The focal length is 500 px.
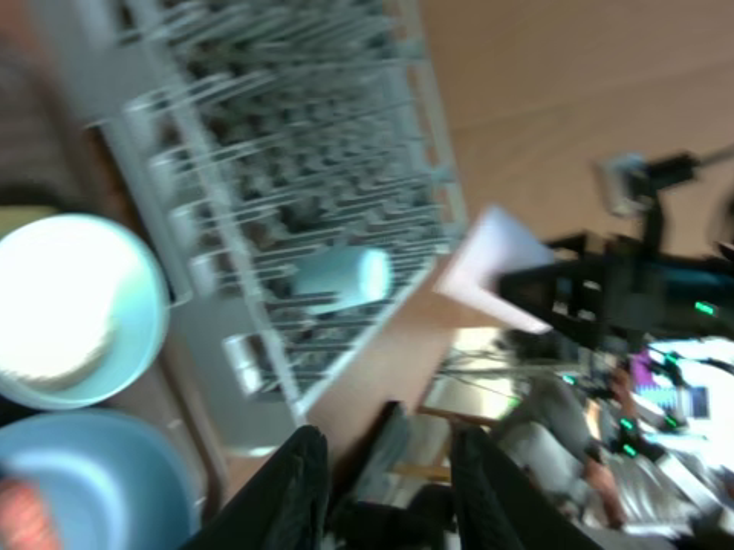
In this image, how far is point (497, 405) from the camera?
3.001 metres

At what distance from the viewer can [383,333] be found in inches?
29.38

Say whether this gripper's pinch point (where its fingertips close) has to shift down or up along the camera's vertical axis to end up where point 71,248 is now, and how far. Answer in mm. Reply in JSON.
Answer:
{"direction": "up", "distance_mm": 52}

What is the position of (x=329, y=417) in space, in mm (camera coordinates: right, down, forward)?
(-46, 176, 614)

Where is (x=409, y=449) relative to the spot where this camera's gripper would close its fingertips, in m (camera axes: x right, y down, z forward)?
(0.060, 0.227, 0.642)

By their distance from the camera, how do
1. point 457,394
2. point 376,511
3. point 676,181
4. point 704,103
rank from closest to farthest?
1. point 676,181
2. point 376,511
3. point 704,103
4. point 457,394

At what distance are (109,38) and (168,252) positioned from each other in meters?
0.154

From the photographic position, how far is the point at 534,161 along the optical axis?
2.752 ft

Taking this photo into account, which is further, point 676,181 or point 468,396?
point 468,396

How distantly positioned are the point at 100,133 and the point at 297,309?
23.6cm

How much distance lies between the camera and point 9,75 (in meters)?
0.342

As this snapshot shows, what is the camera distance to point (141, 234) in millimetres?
411

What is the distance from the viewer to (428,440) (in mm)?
2394

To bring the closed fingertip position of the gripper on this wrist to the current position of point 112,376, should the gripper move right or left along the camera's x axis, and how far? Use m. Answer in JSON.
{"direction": "left", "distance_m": 0.179}

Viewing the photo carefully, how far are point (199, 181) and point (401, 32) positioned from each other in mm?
484

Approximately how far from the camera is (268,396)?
0.422 metres

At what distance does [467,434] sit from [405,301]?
29.13 inches

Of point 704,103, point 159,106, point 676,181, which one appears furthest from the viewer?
point 704,103

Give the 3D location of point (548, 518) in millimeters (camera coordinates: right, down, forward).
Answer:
(23, 31, 62)

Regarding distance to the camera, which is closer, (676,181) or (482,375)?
(676,181)

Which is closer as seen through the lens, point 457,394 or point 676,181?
point 676,181

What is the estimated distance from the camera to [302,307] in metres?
0.518

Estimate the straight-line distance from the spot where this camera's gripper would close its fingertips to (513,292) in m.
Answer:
0.271

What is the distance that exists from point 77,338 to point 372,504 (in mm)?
375

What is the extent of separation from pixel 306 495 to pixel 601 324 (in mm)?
288

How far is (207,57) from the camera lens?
1.572ft

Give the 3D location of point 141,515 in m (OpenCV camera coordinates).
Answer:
(-0.166, 0.178, 0.370)
